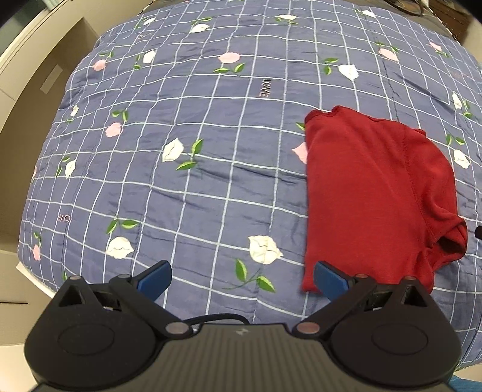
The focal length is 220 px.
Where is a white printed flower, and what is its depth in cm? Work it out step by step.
Position in the image: (263, 249)
Edge pixels: (254, 236), (271, 262)
Apparent size = √((271 - 254)² + (262 - 236)²) = 31 px
Actual size ≈ 4.4 cm
Depth = focal length × actual size / apparent size = 220 × 4.4 / 31 = 31.2 cm
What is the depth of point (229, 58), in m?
0.421
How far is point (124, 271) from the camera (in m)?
0.337
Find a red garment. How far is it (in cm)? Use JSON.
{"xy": [384, 218], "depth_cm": 27.5}
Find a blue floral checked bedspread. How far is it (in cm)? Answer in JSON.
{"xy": [173, 154], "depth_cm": 37.4}
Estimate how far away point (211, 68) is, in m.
0.423
